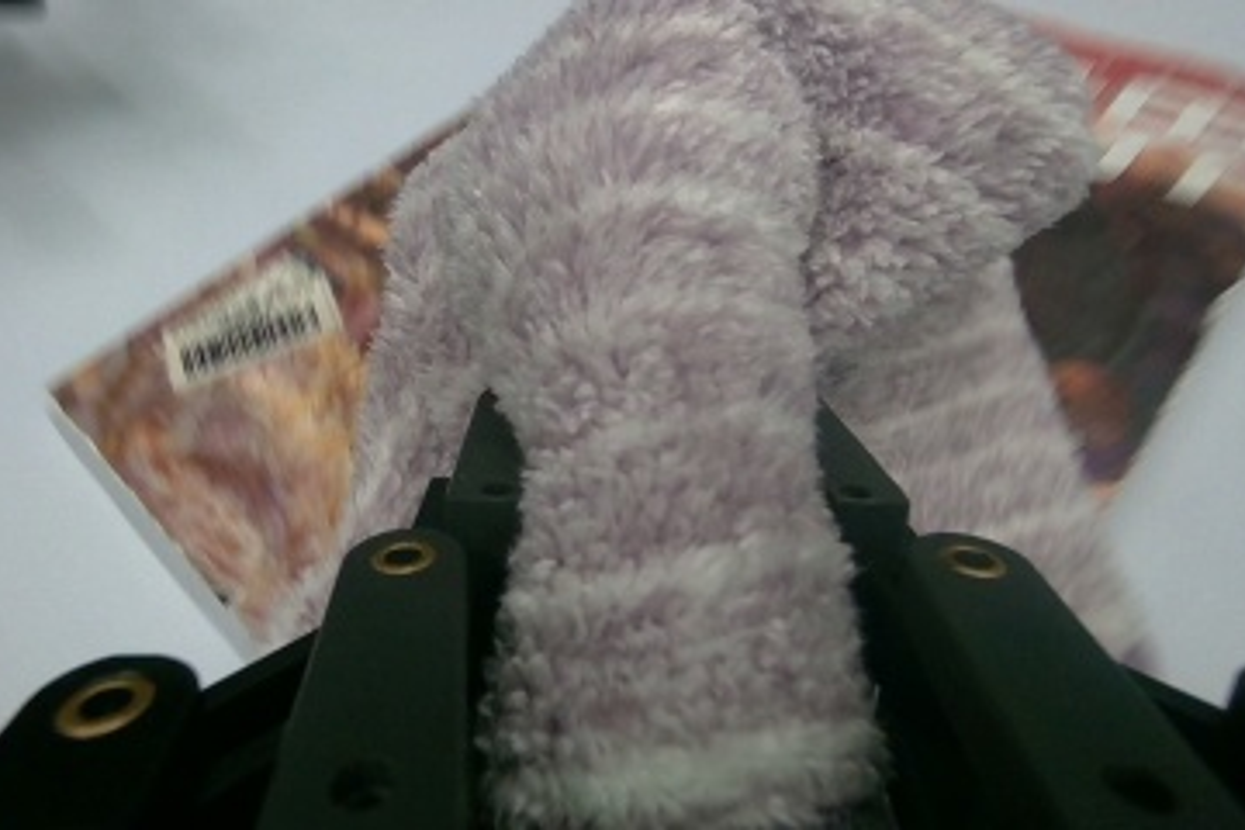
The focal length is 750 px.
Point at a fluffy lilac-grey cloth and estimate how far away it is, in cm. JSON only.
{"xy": [727, 198], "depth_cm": 8.0}
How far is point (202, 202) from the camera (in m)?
0.214
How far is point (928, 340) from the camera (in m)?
0.104
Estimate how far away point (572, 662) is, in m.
0.064
